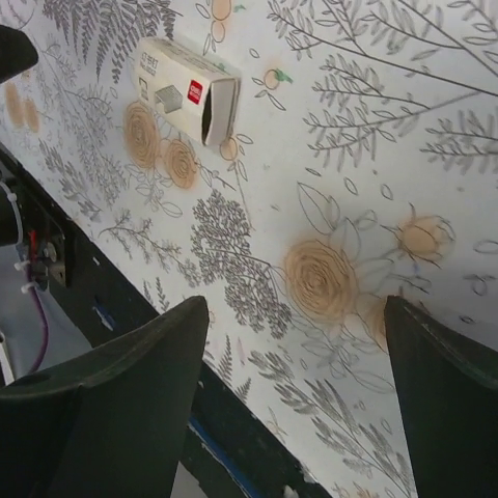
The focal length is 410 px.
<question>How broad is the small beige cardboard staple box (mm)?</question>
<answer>33 mm</answer>
